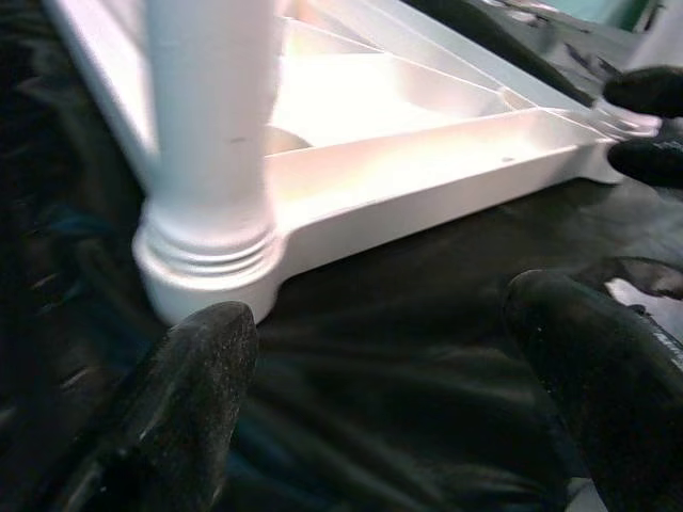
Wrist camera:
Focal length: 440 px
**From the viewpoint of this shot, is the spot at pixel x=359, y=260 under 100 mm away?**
no

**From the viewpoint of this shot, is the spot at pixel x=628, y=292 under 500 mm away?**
yes

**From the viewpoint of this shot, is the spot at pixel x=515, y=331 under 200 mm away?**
yes

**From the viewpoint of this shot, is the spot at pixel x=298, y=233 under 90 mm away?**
no

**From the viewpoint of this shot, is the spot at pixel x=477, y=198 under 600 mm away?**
yes

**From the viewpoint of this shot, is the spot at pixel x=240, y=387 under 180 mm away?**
yes

